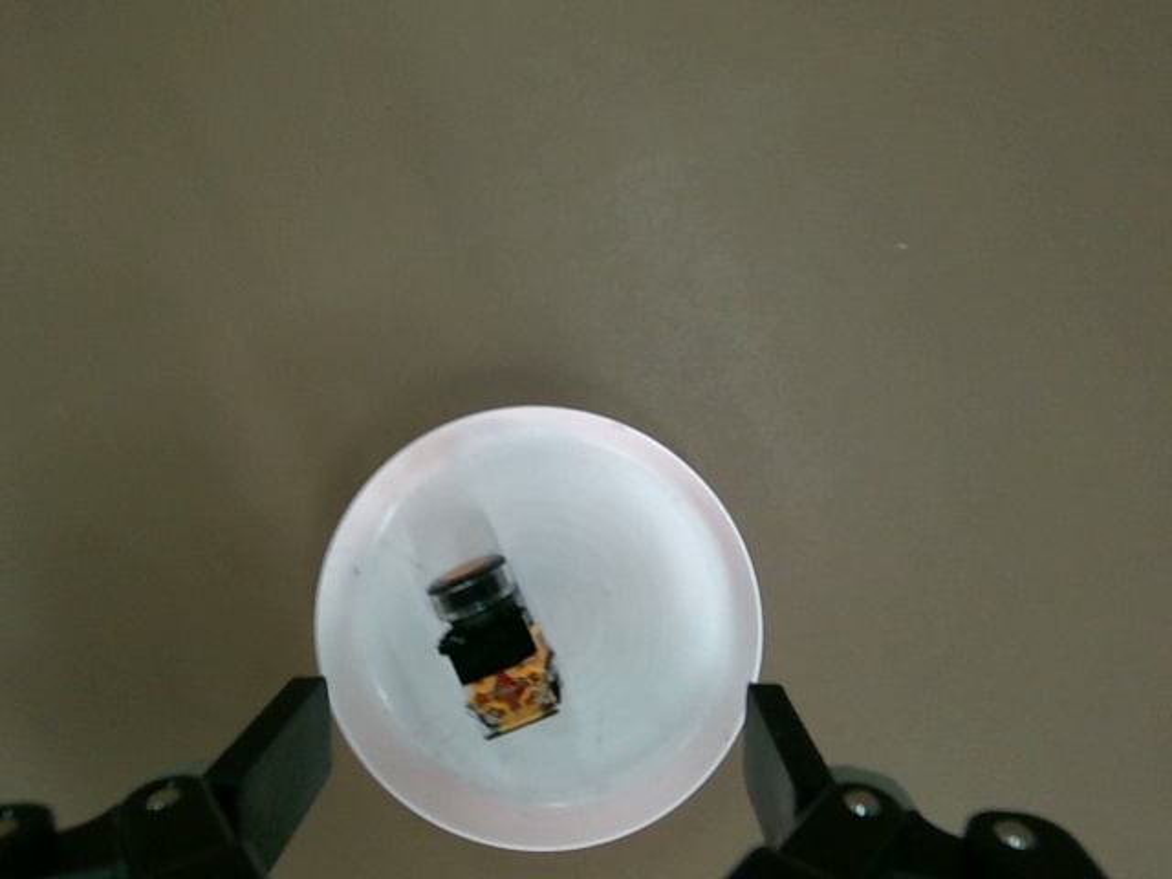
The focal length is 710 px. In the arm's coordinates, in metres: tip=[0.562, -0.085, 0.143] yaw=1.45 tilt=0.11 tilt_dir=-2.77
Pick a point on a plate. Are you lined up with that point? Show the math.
Plate: pixel (623, 533)
Going straight down, the gripper lands at: (580, 575)
Gap right in the picture ≈ 0.019 m
Gap up in the picture ≈ 0.018 m
Picture right, in the arm's axes = (cos(yaw), sin(yaw)) = (cos(1.45), sin(1.45)) = (0.121, 0.993)
Picture up, in the arm's axes = (-sin(yaw), cos(yaw)) = (-0.993, 0.121)
Move = gap right × picture right + gap up × picture up = 0.019 × (0.121, 0.993) + 0.018 × (-0.993, 0.121) = (-0.016, 0.021) m
Goal = tip + move = (0.562, -0.085) + (-0.016, 0.021) = (0.546, -0.064) m
Distance to move = √((-0.016)² + 0.021²) = 0.026 m
Lined up (within 0.02 m)? 0.026 ≥ 0.02, so no
